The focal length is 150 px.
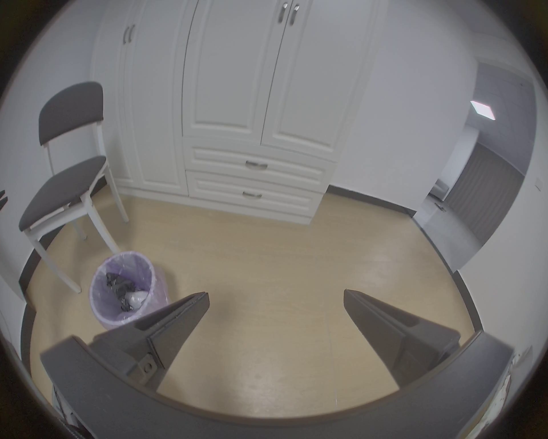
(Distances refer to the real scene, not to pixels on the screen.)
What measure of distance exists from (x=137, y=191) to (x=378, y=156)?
6.553 feet

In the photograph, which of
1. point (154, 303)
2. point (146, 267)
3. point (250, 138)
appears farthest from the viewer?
point (250, 138)

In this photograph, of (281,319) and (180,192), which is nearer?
(281,319)

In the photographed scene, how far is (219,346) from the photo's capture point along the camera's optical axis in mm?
403

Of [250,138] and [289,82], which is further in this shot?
[250,138]

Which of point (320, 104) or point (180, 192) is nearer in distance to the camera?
point (320, 104)

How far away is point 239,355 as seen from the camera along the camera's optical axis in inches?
15.52

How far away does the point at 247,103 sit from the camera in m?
0.530

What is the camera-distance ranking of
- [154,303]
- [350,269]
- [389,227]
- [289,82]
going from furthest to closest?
[389,227] > [350,269] > [289,82] > [154,303]

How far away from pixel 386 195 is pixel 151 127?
6.882 ft

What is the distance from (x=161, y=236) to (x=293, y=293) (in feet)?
2.435

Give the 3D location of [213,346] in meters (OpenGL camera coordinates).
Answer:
(-0.211, -0.440, -0.397)

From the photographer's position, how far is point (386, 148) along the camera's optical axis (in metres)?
1.069

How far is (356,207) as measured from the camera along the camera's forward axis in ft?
4.458

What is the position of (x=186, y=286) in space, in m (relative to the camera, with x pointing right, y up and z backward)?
(-0.368, -0.280, -0.537)

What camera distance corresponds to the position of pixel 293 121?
0.578 meters

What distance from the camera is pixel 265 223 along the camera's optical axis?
923 mm

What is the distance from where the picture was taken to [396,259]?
0.906 meters

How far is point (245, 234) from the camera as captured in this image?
0.826 metres

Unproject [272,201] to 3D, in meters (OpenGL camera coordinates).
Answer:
(-0.005, 0.109, -0.862)

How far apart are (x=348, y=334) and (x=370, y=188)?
1.372 m

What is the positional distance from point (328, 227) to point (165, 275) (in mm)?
1014

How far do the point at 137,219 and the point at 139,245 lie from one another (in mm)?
231
